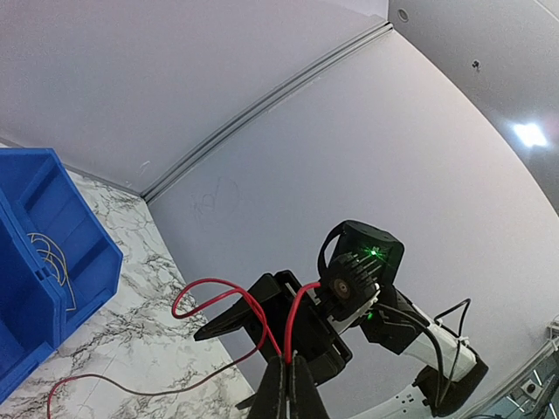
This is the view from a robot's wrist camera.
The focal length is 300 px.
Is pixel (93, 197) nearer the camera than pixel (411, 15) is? Yes.
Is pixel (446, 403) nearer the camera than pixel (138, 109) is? Yes.
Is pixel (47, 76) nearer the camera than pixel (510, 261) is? Yes.
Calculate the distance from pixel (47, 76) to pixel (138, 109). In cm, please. The distance of pixel (47, 76) from pixel (138, 109) is about 22.8cm.
